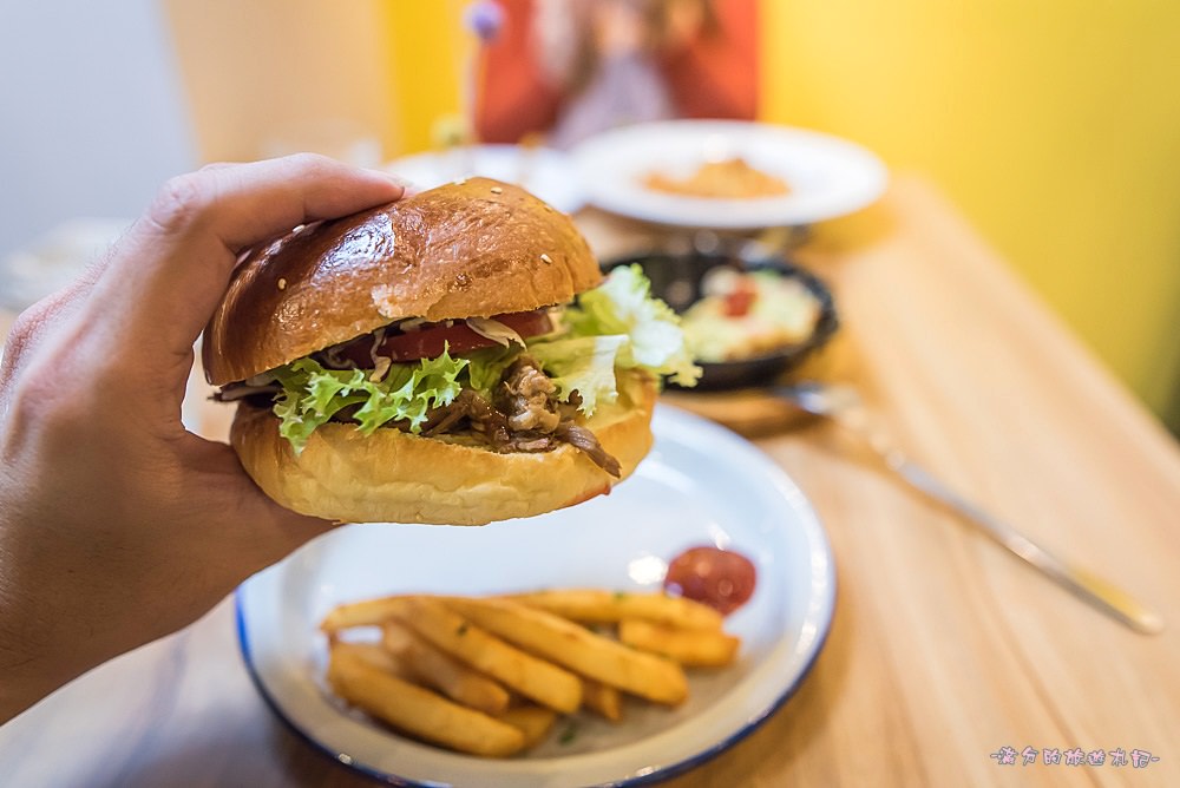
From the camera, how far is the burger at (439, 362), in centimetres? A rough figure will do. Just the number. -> 30
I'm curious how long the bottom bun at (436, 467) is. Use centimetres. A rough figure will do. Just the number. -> 11
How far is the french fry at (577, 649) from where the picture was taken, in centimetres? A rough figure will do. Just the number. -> 32
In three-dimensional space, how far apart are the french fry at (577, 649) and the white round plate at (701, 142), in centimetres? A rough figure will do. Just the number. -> 56
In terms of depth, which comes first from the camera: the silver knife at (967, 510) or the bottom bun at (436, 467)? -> bottom bun
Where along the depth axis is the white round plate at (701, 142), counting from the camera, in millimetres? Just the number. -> 806
